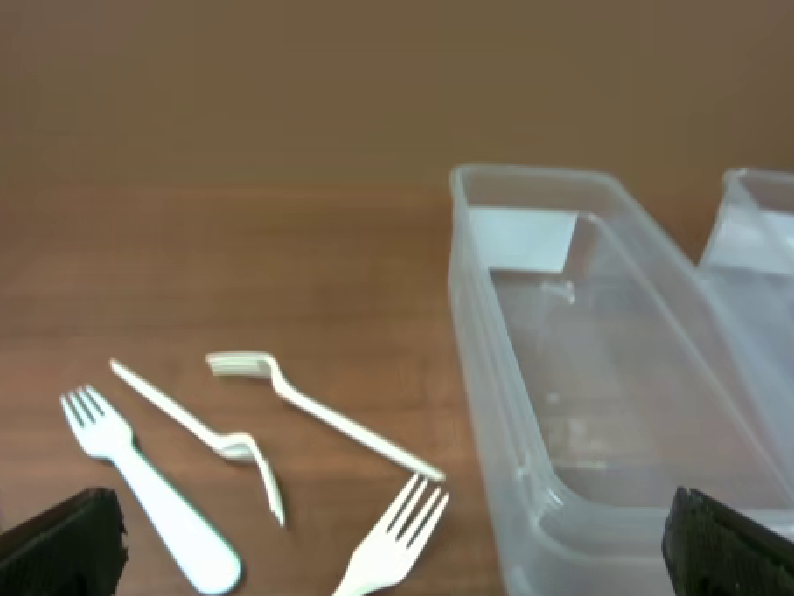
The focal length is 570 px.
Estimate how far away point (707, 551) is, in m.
0.082
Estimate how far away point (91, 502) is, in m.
0.087
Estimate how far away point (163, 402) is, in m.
0.351
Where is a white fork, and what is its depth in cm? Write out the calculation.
Position in the image: (385, 556)
Edge pixels: (356, 548), (403, 579)
Span in the image = sqrt((403 - 356)**2 + (579 - 548)**2) = 56 px
Actual span ~ 2.7 cm
Distance from the camera = focal length * actual span / span in the image = 570 * 2.7 / 56 = 27.5 cm
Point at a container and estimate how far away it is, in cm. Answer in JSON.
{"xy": [623, 413], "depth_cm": 37.8}
